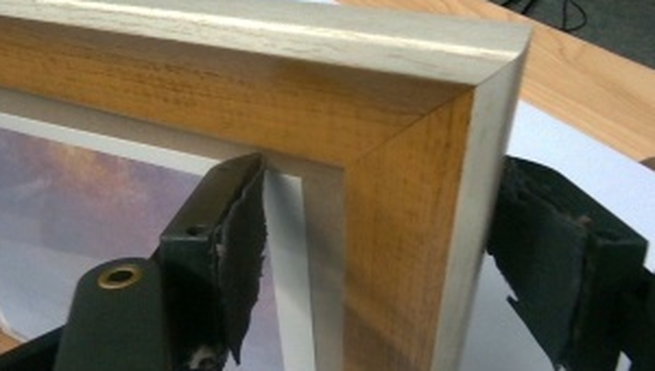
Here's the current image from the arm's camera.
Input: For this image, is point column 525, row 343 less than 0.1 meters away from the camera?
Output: No
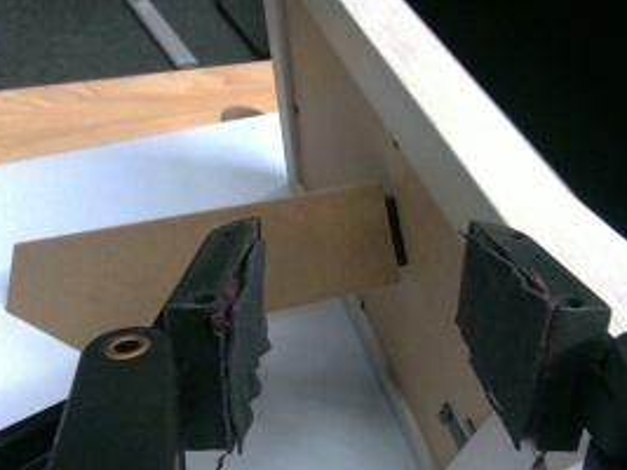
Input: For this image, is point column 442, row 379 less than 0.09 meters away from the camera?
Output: No
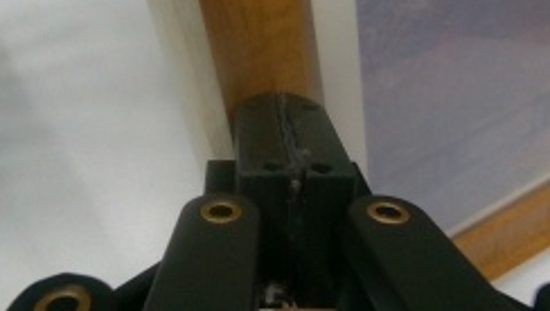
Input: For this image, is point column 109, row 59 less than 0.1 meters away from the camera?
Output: No
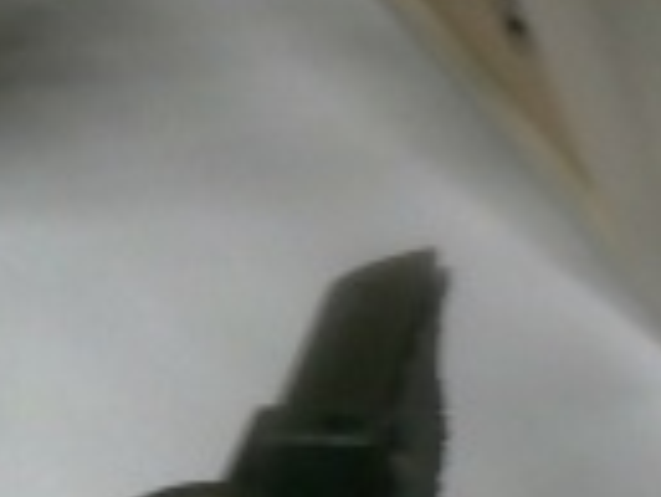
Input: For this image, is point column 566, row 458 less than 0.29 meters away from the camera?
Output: Yes
